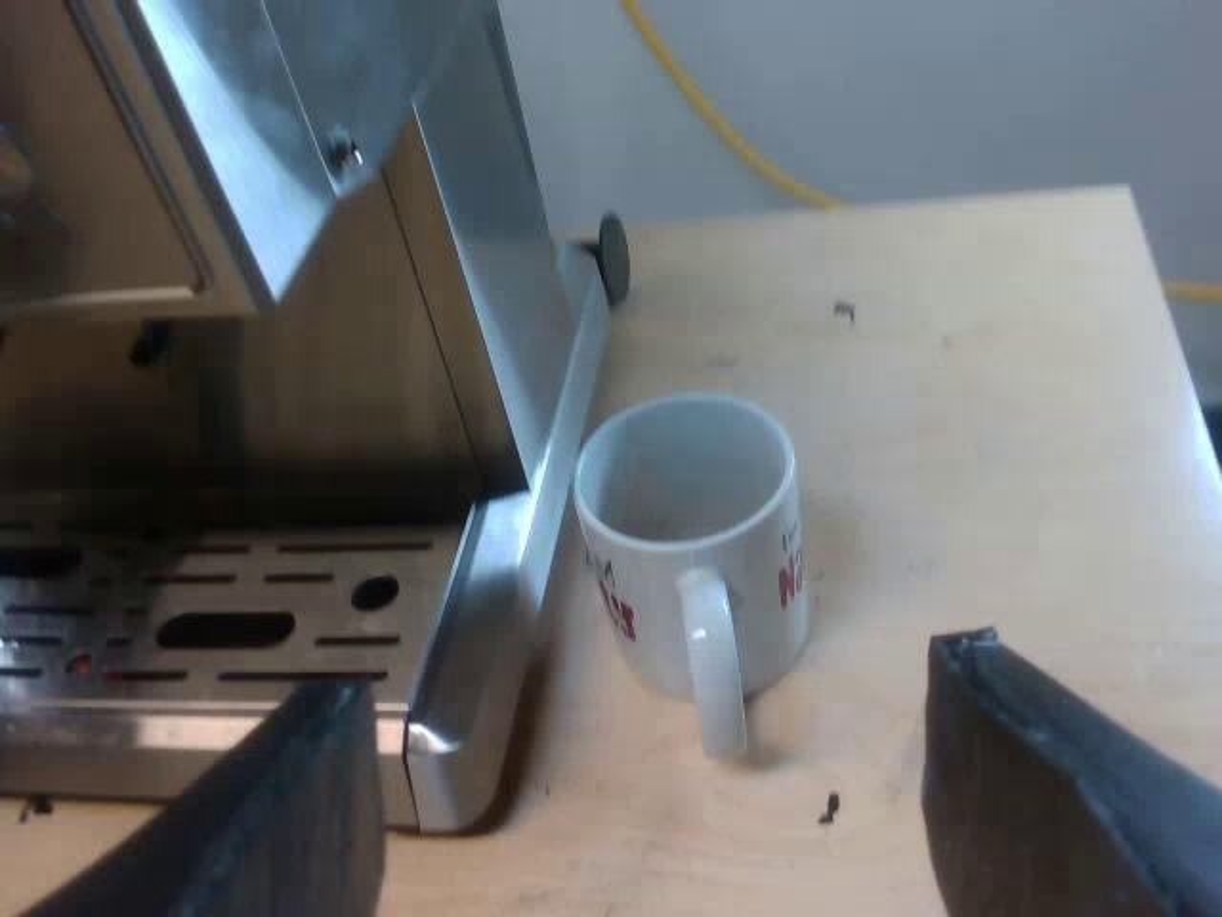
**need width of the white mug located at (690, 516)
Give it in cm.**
7.6 cm

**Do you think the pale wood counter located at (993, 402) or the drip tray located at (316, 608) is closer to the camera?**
the drip tray

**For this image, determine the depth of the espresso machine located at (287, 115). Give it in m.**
0.306 m

